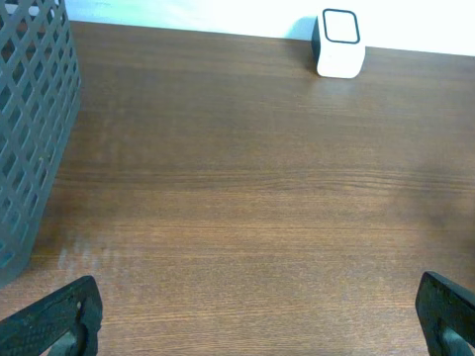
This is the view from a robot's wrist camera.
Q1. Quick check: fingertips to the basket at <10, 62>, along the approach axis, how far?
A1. Something like 222 mm.

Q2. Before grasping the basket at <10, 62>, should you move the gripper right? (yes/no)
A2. no

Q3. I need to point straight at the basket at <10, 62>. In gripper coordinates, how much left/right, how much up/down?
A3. Shift 219 mm left and 41 mm up.

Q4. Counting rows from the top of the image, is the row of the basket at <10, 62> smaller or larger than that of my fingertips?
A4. The row number is smaller for the basket at <10, 62>.

